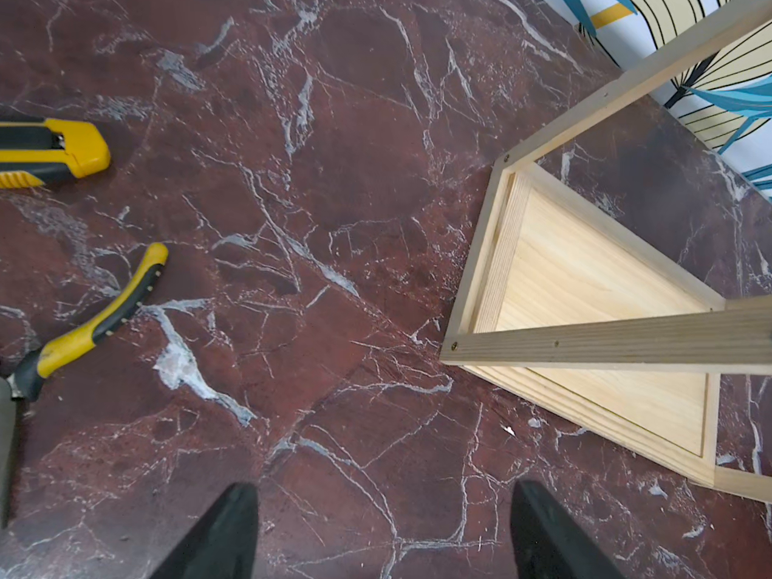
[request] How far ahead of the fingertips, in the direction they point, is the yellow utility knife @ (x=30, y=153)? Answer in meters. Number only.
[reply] 0.158
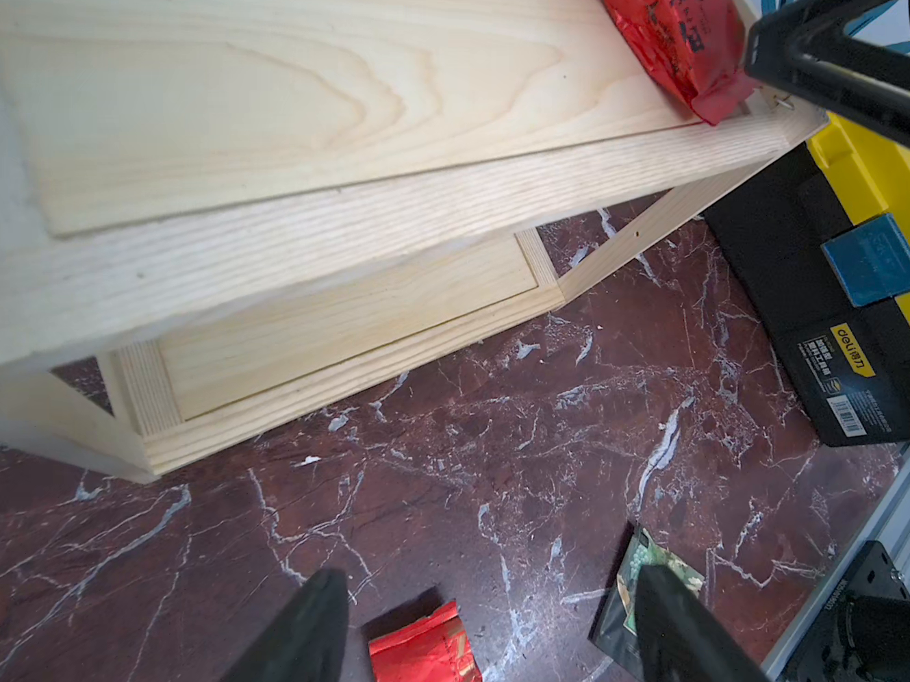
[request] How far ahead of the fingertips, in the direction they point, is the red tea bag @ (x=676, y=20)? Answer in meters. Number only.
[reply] 0.144
